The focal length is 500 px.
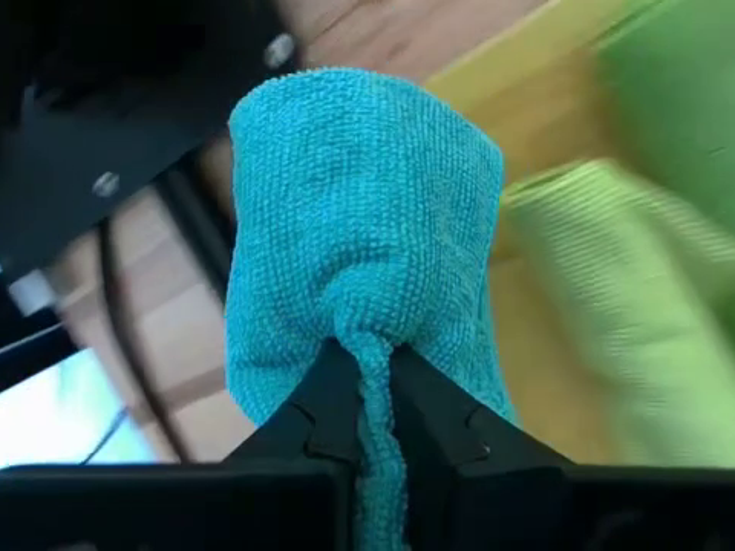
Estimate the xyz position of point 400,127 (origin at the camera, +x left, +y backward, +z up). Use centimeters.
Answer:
(-0.7, -11.3, 3.3)

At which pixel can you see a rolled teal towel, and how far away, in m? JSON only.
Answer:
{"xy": [359, 199], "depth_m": 0.107}

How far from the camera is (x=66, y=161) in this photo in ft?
0.774

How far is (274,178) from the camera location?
113 mm

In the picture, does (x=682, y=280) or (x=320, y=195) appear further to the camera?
(x=682, y=280)

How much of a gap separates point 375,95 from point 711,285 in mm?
145

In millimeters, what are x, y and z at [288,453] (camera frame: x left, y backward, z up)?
(10, -60, -22)

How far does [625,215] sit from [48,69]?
0.643 feet

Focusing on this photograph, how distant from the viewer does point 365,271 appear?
0.333 feet

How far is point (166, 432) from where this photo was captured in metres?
0.291

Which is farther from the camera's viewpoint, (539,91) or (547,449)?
(539,91)

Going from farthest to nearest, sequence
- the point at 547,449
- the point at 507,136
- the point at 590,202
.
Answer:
the point at 507,136 > the point at 590,202 > the point at 547,449

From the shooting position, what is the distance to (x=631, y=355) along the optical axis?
179 mm

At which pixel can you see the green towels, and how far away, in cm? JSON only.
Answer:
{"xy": [695, 244], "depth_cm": 17.7}

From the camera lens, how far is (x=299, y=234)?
10.9 cm

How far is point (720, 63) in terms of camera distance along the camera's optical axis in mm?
169

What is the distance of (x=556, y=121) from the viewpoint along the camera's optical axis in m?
0.205

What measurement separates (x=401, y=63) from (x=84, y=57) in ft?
0.397

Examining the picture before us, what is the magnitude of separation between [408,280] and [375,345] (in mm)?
15
